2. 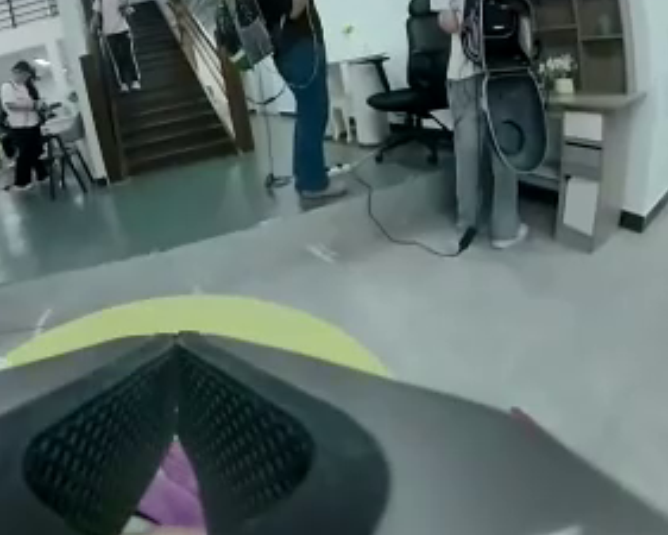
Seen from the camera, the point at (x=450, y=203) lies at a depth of 248 cm.
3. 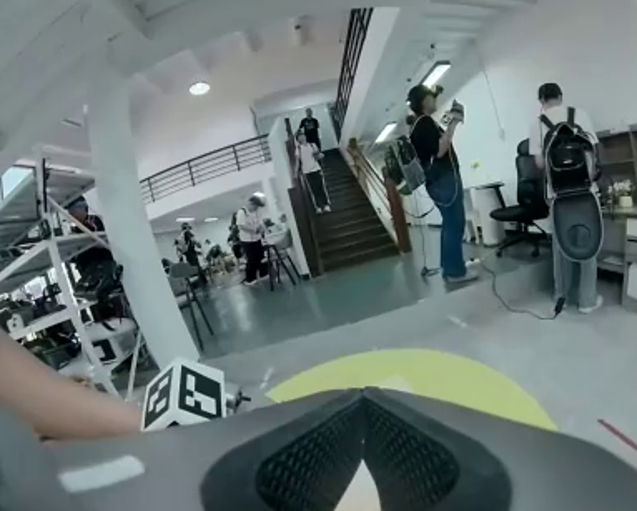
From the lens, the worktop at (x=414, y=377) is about 47 cm away.
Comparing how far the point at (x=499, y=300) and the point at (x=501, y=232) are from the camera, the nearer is the point at (x=499, y=300).
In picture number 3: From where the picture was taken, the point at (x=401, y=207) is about 331 cm away.
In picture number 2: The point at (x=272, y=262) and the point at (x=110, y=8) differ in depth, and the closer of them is the point at (x=272, y=262).
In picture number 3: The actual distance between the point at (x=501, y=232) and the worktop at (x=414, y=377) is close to 282 cm.
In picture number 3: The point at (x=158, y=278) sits 172 cm from the camera.
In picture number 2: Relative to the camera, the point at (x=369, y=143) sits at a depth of 305 cm.
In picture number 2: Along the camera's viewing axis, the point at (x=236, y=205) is 214 cm out.
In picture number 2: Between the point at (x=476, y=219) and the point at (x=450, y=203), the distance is 44 cm.
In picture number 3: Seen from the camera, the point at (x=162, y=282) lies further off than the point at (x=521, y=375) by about 72 cm.
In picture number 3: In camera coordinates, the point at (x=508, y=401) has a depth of 30 cm.
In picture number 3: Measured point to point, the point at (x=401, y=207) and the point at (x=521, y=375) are 266 cm apart.
